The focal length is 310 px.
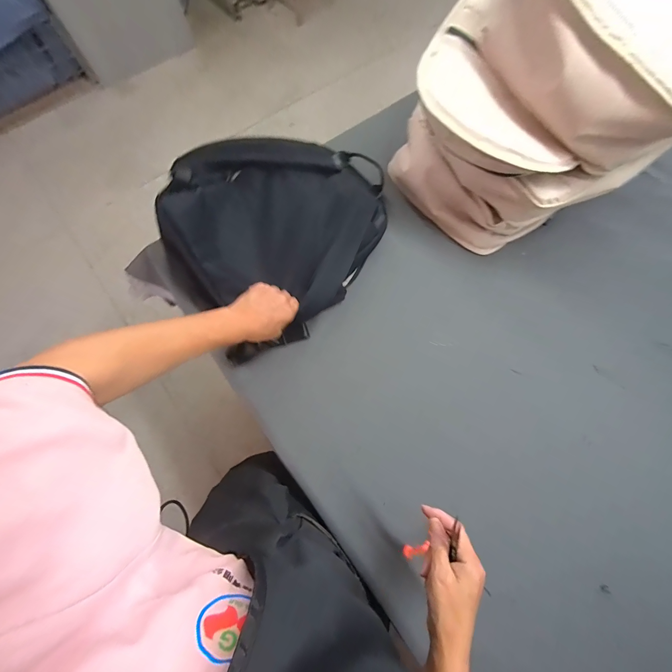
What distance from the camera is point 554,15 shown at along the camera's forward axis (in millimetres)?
355

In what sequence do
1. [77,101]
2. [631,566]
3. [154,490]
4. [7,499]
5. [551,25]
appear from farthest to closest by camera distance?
[77,101], [631,566], [551,25], [154,490], [7,499]

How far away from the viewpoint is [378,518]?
1.566 feet

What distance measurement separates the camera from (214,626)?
0.192 metres

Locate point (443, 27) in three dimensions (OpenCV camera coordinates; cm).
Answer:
(15.4, -44.2, 45.1)

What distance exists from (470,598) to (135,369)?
396 mm

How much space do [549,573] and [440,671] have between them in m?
0.475

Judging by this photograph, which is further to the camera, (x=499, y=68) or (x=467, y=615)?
(x=499, y=68)

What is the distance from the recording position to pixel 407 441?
0.509 m

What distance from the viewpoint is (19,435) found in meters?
0.194

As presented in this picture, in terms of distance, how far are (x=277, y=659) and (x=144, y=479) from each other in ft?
0.513

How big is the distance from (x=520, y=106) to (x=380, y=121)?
1.158 ft

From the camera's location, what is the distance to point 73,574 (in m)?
0.168

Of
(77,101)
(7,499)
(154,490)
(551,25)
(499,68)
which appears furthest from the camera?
(77,101)

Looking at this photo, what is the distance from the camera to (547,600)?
23.41 inches

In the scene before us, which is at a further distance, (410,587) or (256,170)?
(256,170)

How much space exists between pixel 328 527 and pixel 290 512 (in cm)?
7.2

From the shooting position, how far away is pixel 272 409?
1.726 feet

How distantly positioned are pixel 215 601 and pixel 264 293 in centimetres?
33.3

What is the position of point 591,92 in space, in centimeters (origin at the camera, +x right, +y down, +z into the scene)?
(28.9, -27.5, 35.6)

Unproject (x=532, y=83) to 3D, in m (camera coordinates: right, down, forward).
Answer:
(0.250, -0.322, 0.401)

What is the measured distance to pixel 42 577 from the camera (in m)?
0.155

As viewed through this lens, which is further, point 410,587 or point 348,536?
point 348,536
